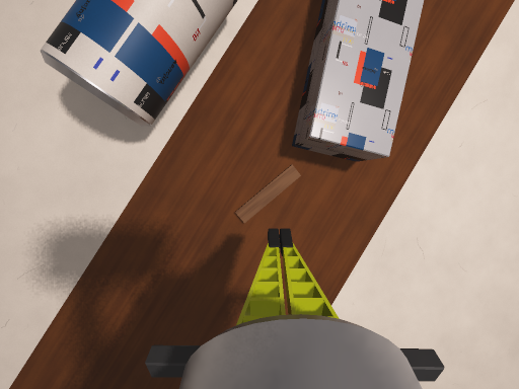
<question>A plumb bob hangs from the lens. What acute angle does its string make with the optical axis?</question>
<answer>Approximately 9 deg</answer>
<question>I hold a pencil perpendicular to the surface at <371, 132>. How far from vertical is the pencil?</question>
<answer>Approximately 0 deg</answer>
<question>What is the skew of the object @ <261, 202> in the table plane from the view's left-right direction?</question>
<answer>Approximately 39 deg</answer>
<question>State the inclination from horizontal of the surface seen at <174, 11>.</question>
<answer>Approximately 40 deg</answer>
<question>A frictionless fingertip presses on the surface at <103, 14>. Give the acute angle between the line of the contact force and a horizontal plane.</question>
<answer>Approximately 87 deg</answer>
